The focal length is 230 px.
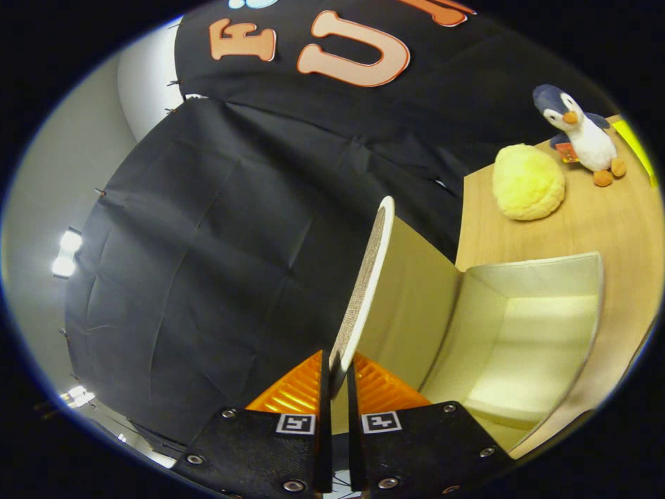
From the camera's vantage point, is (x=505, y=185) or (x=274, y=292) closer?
(x=505, y=185)

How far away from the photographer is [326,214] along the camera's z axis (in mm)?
831

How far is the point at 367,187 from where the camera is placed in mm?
863

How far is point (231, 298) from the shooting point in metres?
0.71

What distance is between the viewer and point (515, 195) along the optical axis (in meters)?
0.30

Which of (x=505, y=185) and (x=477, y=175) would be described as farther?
(x=477, y=175)

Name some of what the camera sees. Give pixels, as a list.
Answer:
- open storage box (528, 325)

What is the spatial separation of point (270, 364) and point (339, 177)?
834 mm

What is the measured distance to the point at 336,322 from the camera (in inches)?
30.42

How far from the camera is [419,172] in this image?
2.780 ft

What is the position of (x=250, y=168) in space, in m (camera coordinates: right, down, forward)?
(-0.315, -0.362, 0.799)

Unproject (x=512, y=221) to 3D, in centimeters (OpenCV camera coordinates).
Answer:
(39.8, -7.7, 39.3)

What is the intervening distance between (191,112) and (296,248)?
3.209ft

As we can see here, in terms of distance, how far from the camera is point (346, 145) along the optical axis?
0.84m

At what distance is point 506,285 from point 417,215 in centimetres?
70.7

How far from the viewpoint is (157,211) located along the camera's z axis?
27.12 inches

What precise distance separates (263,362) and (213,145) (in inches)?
39.01
